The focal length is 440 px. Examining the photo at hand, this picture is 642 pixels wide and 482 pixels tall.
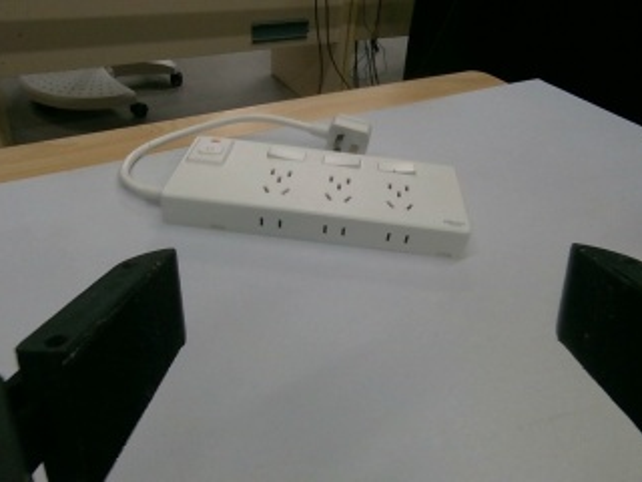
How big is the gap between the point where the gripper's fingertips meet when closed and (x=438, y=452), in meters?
0.137

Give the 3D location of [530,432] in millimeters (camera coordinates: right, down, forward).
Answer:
(105, 96, 215)

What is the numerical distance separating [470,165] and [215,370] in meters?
0.301

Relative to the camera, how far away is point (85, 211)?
314 millimetres

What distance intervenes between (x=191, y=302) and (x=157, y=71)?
1.995 m

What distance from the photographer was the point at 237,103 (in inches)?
76.68

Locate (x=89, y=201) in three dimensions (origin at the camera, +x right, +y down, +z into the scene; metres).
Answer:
(-0.172, -0.029, 0.323)

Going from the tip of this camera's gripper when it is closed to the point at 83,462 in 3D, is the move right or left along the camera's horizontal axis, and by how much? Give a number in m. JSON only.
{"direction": "left", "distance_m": 0.047}

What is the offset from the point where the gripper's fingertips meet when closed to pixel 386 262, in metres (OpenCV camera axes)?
(0.034, 0.007, 0.187)

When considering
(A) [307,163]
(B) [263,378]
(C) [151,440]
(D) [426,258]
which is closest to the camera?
(C) [151,440]

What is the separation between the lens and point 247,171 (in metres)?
0.323

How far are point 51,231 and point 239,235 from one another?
0.127 metres

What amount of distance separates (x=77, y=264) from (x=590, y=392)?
312mm

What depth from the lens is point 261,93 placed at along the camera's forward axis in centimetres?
205.3

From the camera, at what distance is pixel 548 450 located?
20.8 cm

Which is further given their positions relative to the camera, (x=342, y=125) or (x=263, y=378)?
(x=342, y=125)

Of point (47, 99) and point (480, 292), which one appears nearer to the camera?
point (480, 292)

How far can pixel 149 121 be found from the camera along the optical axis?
175.5cm

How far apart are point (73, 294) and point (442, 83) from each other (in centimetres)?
55.1

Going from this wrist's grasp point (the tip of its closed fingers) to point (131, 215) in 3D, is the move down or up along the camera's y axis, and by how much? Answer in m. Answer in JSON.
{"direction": "up", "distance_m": 0.026}

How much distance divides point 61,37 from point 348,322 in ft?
4.405

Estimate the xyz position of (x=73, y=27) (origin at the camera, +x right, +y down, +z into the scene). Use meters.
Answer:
(-0.684, -0.590, 1.200)

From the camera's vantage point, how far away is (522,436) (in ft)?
0.699

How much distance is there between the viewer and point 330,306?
26.6 cm

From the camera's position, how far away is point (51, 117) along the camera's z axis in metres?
1.703

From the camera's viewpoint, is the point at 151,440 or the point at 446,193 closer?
the point at 151,440

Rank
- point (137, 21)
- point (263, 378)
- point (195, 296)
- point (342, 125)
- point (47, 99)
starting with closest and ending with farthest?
point (263, 378)
point (195, 296)
point (342, 125)
point (137, 21)
point (47, 99)
